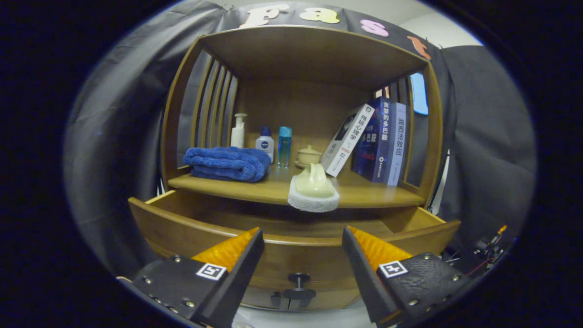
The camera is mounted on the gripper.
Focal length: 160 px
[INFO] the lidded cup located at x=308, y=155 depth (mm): 466
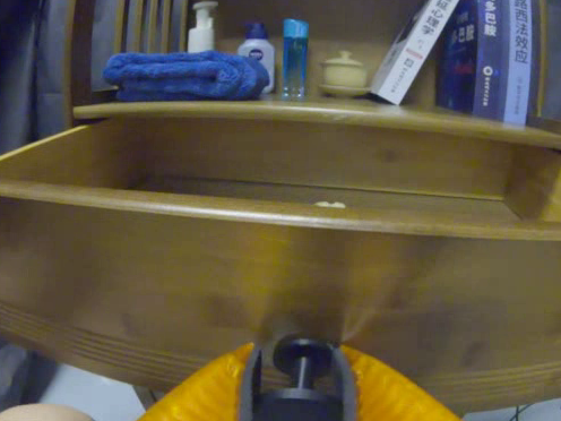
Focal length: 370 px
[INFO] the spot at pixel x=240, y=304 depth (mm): 149
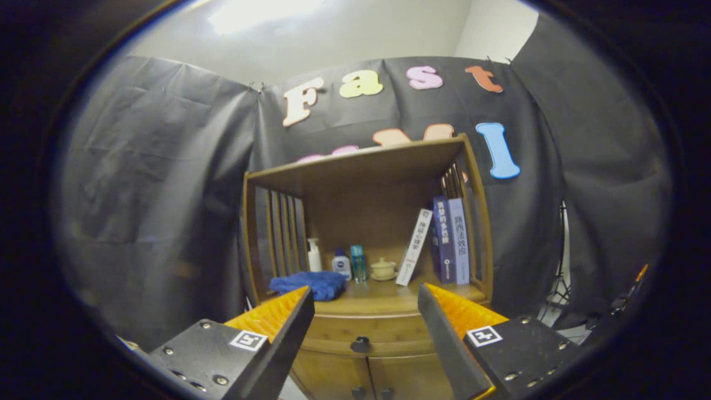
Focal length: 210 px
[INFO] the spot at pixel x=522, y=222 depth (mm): 637
